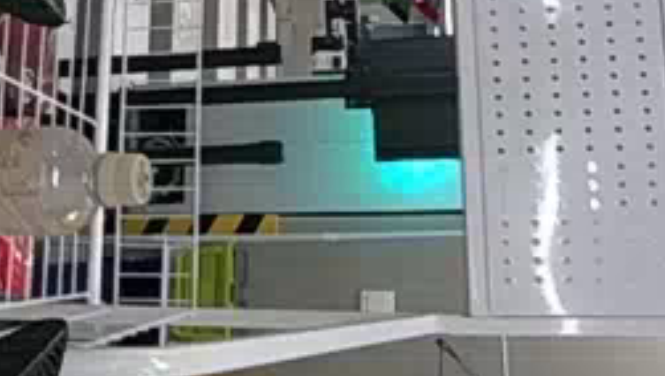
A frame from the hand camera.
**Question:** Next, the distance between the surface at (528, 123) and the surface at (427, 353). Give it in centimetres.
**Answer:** Best guess: 168.2 centimetres.

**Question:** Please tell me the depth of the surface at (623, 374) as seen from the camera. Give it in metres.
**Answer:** That's 2.016 metres.

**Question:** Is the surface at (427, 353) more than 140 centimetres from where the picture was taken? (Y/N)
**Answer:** Y

